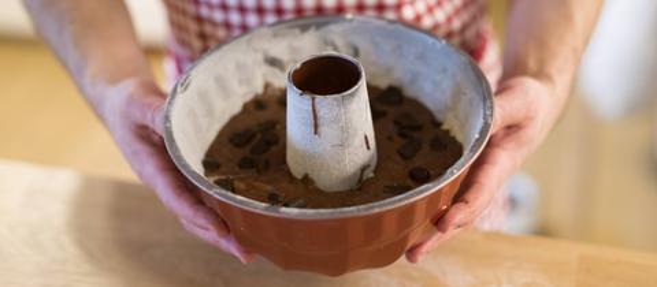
[INFO] the chocolate cake batter at [274, 182] distance from viewpoint: 90.3 centimeters
[INFO] pixel [441, 3] camera range: 112.4 centimeters
[INFO] distance camera to pixel [22, 233]: 101.8 centimeters
[INFO] pixel [125, 90] depth value: 99.7 centimeters
[INFO] dist the chocolate cake batter at [274, 182] to pixel [22, 233]: 24.8 centimeters
